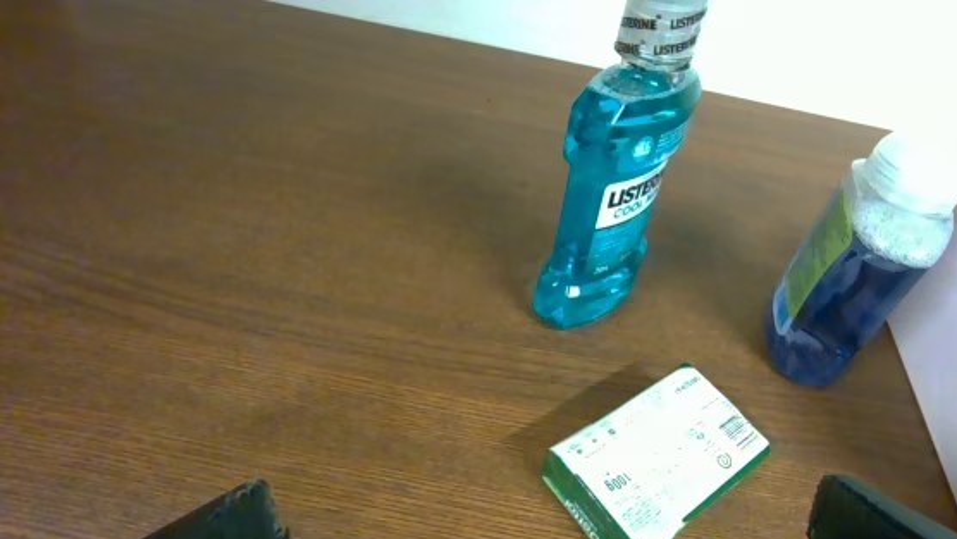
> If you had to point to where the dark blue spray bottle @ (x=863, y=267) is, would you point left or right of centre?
right
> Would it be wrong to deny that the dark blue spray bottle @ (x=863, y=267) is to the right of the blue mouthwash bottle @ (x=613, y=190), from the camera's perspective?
yes
